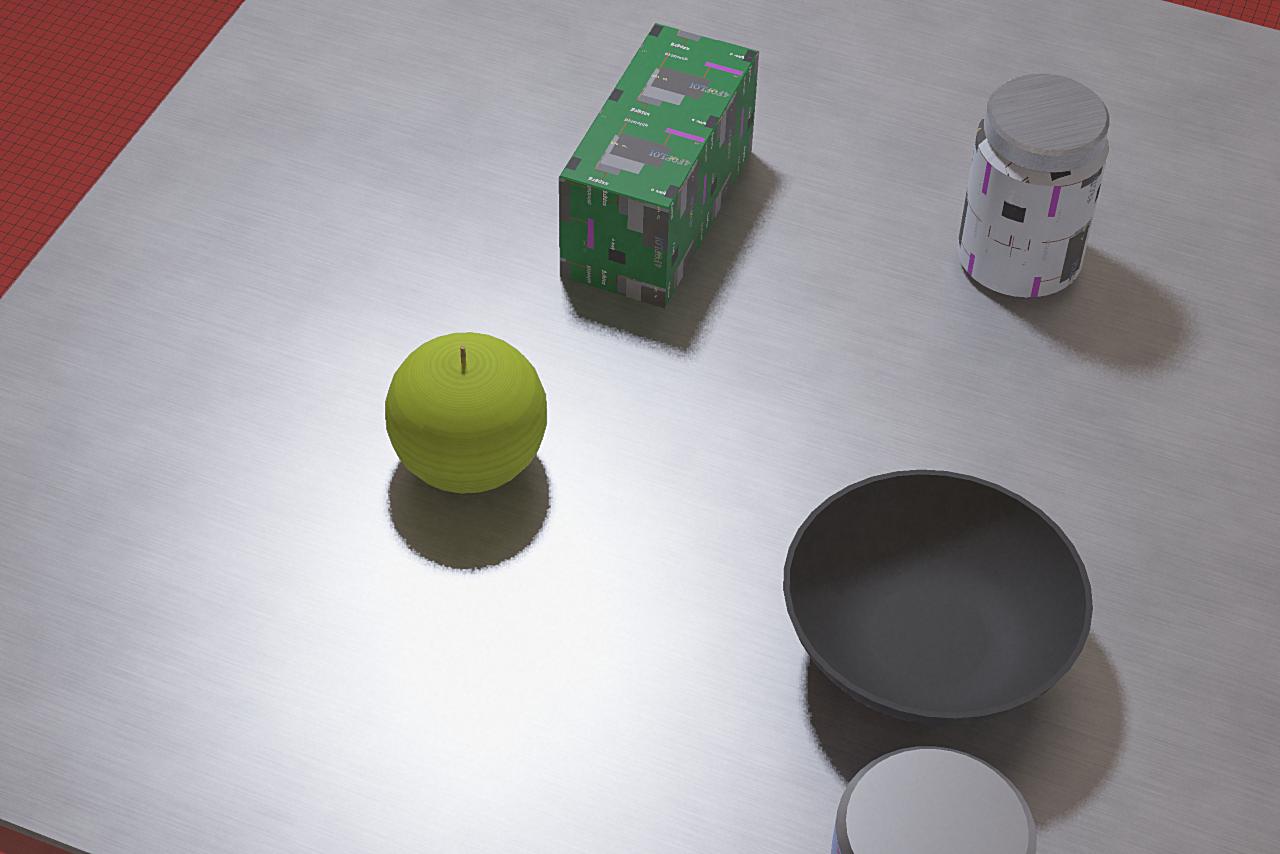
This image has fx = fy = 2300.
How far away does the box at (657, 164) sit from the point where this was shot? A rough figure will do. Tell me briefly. It's roughly 118 cm from the lens.
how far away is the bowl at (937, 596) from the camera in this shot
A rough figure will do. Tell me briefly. Roughly 109 cm.
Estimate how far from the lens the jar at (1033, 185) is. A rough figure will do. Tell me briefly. Depth: 116 cm.
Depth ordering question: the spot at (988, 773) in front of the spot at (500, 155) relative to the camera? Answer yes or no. Yes.
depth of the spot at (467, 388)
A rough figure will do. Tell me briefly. Close to 108 cm.
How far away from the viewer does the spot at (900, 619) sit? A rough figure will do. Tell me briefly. 108 cm, roughly.
